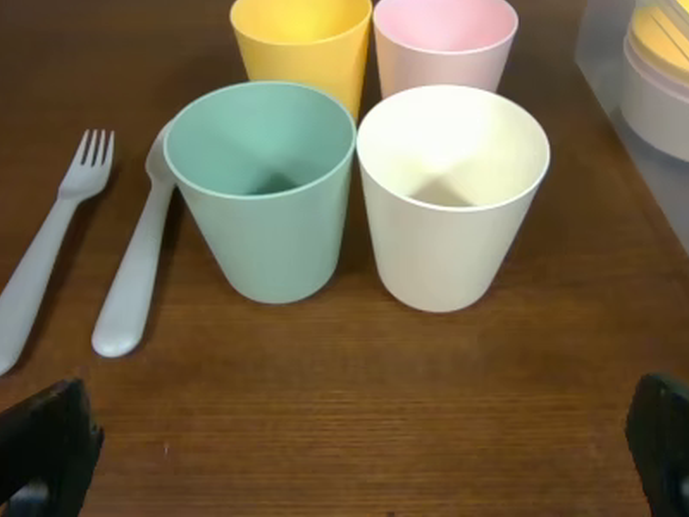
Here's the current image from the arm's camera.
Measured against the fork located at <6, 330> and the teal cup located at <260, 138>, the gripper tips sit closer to the teal cup.
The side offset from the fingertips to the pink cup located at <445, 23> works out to 4 centimeters to the right.
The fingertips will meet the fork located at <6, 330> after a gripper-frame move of 17 centimeters to the left, 9 centimeters down and 13 centimeters forward.
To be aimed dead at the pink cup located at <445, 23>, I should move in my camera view up.
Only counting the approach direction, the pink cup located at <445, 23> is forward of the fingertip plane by 28 centimeters.
